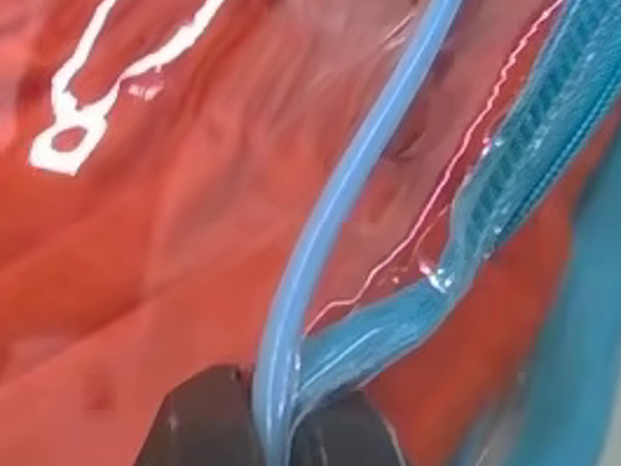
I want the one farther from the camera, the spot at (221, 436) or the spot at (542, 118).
spot at (542, 118)
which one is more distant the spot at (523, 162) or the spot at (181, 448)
spot at (523, 162)
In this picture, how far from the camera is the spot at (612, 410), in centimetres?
16.2
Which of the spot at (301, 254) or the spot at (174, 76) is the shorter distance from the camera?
spot at (301, 254)
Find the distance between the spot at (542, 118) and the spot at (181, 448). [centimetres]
6.4
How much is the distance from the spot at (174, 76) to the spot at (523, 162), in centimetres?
8.9
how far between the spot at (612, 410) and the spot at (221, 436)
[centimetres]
10.8
